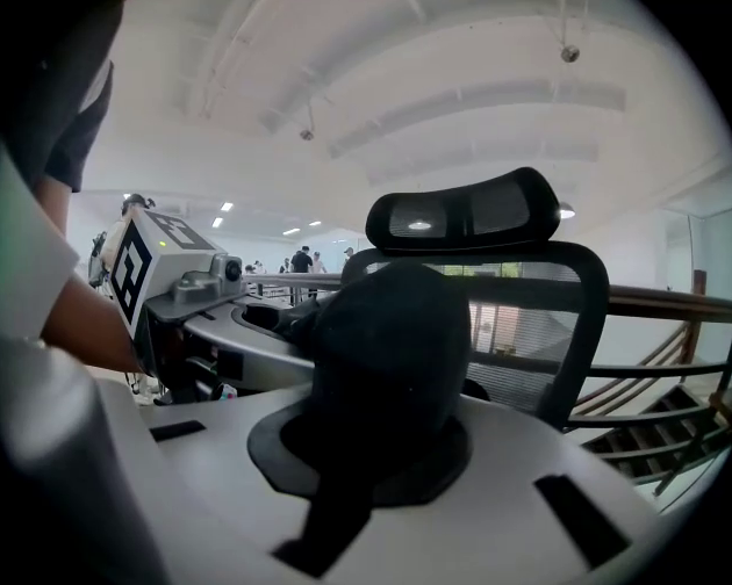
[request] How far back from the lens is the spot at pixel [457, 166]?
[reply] about 3.15m
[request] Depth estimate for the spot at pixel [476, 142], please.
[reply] about 2.34m
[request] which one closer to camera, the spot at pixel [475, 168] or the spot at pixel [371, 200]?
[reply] the spot at pixel [475, 168]
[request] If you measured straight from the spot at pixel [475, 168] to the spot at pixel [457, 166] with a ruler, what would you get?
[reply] about 0.43m
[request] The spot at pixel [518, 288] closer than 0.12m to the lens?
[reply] no
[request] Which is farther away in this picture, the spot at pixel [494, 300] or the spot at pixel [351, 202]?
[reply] the spot at pixel [351, 202]
